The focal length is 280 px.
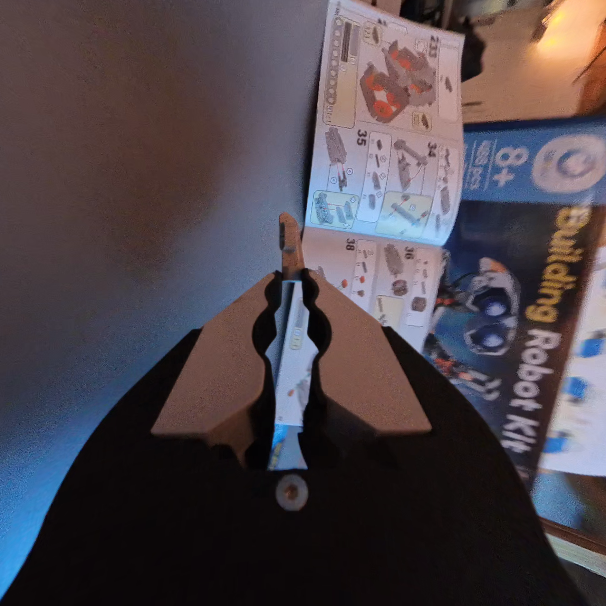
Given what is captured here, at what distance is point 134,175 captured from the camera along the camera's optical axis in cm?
9.8

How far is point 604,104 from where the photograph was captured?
160.86 inches

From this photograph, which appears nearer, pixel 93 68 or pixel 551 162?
pixel 93 68

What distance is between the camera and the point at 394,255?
247mm

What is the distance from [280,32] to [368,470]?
0.225m

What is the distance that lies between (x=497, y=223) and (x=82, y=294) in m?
0.285

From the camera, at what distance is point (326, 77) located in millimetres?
216

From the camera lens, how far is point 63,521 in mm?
49

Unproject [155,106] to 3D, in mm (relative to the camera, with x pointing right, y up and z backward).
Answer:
(-55, 73, -101)

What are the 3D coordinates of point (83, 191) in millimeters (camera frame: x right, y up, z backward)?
(-68, 34, -84)

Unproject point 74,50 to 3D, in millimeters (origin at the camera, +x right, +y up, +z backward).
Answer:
(-64, 71, -76)

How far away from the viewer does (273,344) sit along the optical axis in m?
0.236

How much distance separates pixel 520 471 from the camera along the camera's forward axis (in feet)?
0.779

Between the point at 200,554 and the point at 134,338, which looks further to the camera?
the point at 134,338

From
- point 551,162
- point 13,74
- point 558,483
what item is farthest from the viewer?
point 558,483

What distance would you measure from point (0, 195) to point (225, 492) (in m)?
0.088

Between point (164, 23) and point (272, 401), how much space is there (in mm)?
241

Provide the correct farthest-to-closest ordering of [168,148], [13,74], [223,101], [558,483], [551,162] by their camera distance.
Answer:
[558,483] → [551,162] → [223,101] → [168,148] → [13,74]

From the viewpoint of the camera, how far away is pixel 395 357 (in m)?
0.085

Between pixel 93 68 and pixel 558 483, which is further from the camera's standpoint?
pixel 558 483

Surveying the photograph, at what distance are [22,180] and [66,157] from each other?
0.045 feet

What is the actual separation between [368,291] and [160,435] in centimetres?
20.7

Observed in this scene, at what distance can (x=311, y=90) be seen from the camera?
214 millimetres
